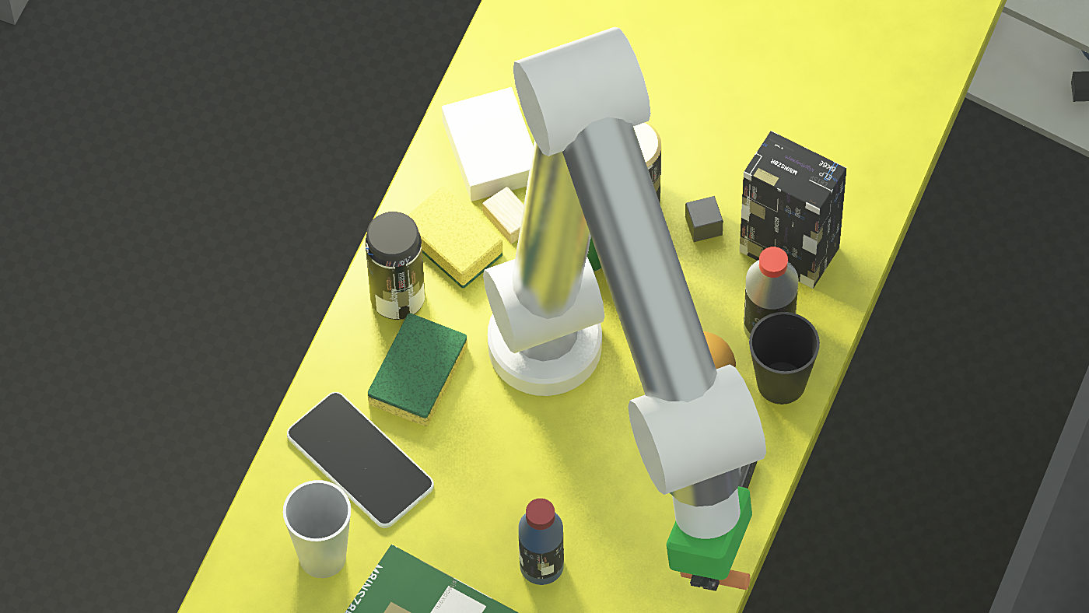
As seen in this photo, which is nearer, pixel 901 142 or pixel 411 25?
pixel 901 142

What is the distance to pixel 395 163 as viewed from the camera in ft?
19.863

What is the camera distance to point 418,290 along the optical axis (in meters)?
4.892

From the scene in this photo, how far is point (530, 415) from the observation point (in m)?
4.871

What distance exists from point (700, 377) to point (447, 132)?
0.876m

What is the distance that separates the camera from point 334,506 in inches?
186.65

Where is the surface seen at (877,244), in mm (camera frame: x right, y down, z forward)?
(362, -67, 4967)

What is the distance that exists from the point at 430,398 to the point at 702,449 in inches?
27.05

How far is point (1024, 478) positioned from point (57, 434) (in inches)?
48.80

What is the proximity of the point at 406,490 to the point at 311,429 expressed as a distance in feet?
0.413

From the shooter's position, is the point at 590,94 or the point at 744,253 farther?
the point at 744,253

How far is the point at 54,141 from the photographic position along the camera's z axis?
607.6cm

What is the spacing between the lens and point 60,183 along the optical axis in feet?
19.833

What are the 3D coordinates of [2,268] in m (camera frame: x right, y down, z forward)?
(-0.711, -0.049, 5.984)

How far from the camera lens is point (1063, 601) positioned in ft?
17.110

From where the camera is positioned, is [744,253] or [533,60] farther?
[744,253]

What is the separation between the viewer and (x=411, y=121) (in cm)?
608.5

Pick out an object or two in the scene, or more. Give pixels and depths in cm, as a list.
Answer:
- block [505,213]: 496.4 cm
- cup [783,355]: 488.4 cm
